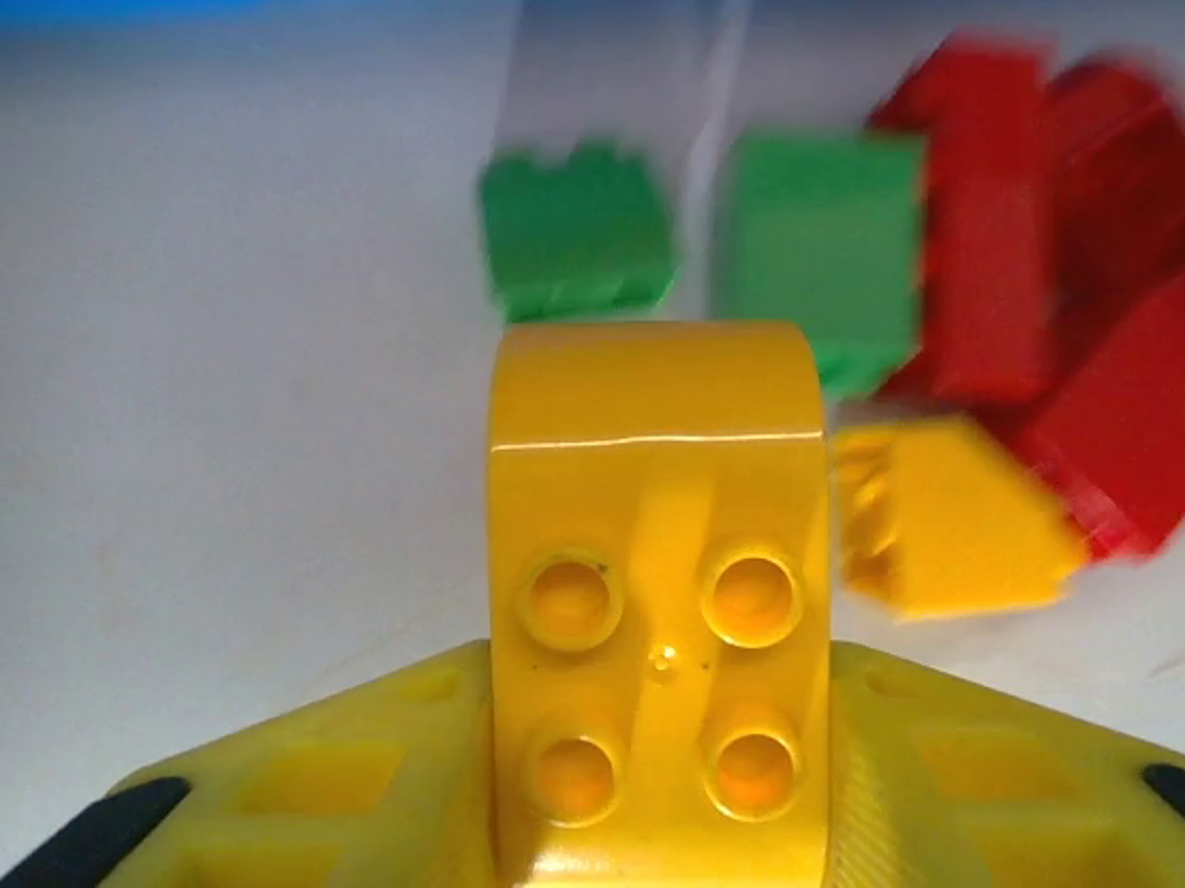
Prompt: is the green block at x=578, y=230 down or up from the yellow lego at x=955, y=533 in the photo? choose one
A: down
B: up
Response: B

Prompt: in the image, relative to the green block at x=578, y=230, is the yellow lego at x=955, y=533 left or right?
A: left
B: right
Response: B

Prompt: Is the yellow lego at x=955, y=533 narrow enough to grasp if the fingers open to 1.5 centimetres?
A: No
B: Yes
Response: A

